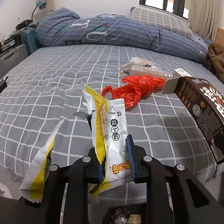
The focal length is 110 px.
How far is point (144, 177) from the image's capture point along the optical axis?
59mm

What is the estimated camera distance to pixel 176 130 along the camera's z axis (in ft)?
0.690

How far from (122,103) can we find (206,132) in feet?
0.443

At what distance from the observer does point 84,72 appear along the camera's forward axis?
0.362 meters

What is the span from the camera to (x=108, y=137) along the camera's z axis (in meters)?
0.115

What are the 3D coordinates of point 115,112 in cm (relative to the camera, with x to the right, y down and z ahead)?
(0.4, 0.1, 14.2)

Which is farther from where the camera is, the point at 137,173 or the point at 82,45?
the point at 82,45

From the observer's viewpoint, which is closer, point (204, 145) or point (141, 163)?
point (141, 163)

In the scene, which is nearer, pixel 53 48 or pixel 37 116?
pixel 37 116

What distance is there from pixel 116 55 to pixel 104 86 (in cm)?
33.4

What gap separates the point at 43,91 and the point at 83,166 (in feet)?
1.007

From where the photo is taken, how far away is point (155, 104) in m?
0.271

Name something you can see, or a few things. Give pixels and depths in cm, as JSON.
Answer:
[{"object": "bed", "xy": [46, 82], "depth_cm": 32.1}, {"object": "yellow snack wrapper", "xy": [112, 132], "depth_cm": 12.3}, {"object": "red plastic bag", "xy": [135, 89], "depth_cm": 26.0}]

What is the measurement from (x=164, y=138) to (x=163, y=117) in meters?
0.062

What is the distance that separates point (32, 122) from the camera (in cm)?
20.9

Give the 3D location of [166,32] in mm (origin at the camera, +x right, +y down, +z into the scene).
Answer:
(418, -637, 602)

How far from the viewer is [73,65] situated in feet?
1.358

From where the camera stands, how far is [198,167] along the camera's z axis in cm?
14.9
